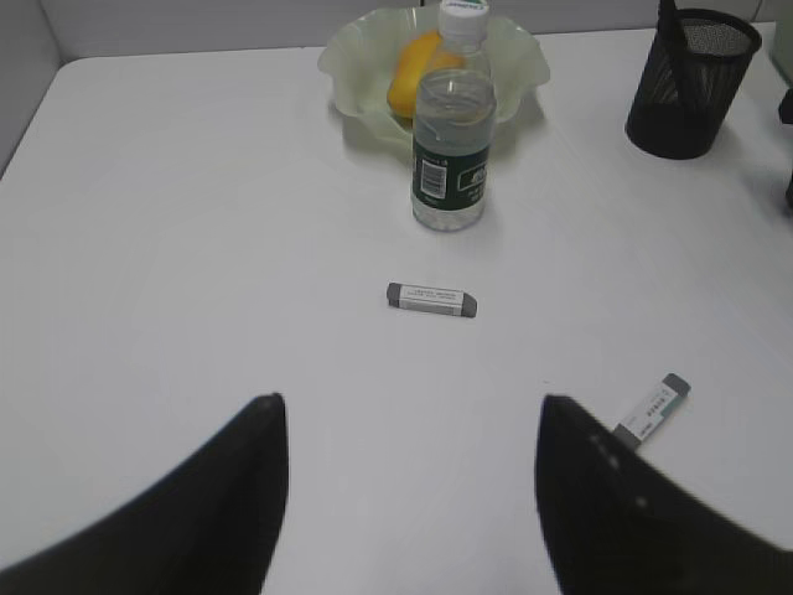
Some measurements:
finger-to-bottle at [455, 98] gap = 33.0 centimetres
